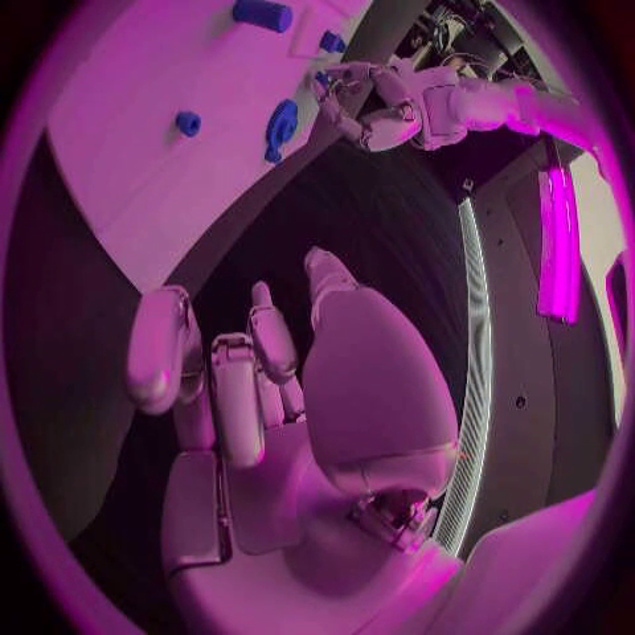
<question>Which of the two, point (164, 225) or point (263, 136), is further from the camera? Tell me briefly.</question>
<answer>It would be point (263, 136).</answer>
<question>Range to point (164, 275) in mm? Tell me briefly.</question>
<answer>162 mm, roughly.</answer>
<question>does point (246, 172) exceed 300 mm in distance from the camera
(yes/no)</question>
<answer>no</answer>
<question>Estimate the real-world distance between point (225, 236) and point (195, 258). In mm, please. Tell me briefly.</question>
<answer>roughly 76 mm</answer>
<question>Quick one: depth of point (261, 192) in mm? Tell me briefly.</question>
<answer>About 306 mm.</answer>
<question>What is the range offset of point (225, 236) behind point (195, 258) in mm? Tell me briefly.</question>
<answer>by 58 mm</answer>
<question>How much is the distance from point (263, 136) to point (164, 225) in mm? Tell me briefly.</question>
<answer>Just about 158 mm.</answer>
